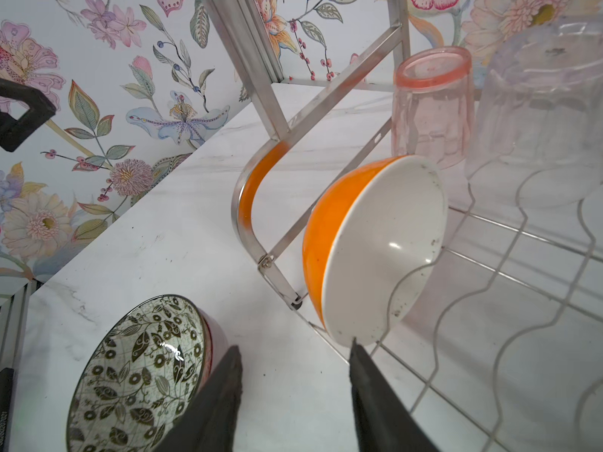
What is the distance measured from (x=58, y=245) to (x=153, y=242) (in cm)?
29.5

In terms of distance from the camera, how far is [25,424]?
31.6 centimetres

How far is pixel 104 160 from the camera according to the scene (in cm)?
53.8

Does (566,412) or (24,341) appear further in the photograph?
(24,341)

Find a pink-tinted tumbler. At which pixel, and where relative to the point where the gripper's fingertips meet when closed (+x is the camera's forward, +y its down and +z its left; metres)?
[432,106], offset (0.110, -0.138, -0.111)

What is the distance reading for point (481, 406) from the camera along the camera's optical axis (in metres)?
0.184

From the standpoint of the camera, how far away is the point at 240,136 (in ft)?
1.814

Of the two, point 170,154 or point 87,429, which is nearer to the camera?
point 87,429

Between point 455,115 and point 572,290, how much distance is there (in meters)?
0.149

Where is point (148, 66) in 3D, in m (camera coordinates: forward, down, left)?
(0.522, -0.325, 0.332)

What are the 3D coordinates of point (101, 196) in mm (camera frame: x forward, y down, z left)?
(560, -64, 458)

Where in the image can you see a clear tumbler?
(551,118)

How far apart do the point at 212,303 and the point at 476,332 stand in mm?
272

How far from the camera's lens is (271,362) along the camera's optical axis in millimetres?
250

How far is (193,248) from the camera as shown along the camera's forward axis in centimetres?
39.4

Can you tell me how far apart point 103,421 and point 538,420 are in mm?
313

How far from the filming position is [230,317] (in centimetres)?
29.4

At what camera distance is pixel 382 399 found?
69mm

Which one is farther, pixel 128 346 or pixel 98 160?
pixel 98 160
